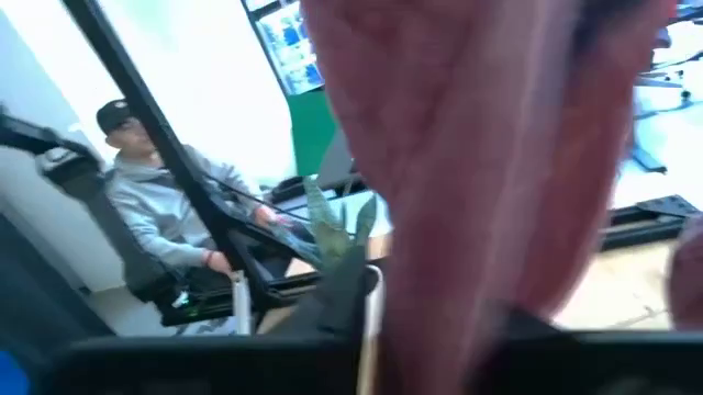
### What is the distance between the camera and pixel column 71, row 315?
Options: 2.01 meters | 3.47 meters
2.01 meters

### What distance is pixel column 52, row 74 from the camera at?
Options: 2.34 meters | 1.32 meters
2.34 meters

### How far from the camera would you say pixel column 99, row 173 is?
Options: 0.76 meters | 1.24 meters
0.76 meters

### Looking at this photo, is pixel column 281, row 30 or pixel column 149, row 32 farther from where the picture was taken?
Options: pixel column 281, row 30 | pixel column 149, row 32
pixel column 281, row 30

### Could you check which is nearer to the camera, pixel column 492, row 305 or pixel column 208, row 42?
Options: pixel column 492, row 305 | pixel column 208, row 42
pixel column 492, row 305

### Between pixel column 99, row 173 and pixel column 71, row 315, what's the distance?
Options: 1.79 meters | 1.25 meters | 0.87 meters | 2.58 meters
1.79 meters

